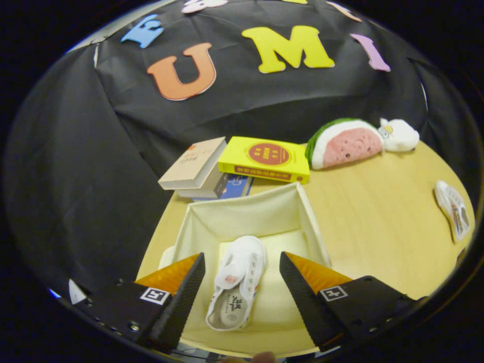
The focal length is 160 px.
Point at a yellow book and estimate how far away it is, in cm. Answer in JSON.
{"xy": [264, 158], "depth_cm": 46.7}
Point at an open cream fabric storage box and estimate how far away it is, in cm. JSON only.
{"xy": [308, 217], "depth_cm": 19.6}
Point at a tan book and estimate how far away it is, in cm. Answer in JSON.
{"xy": [192, 162], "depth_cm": 51.0}
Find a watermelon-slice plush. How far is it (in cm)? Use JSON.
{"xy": [343, 142], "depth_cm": 40.5}
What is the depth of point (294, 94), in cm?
57.0
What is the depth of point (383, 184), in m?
0.348
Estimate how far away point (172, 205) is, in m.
0.552
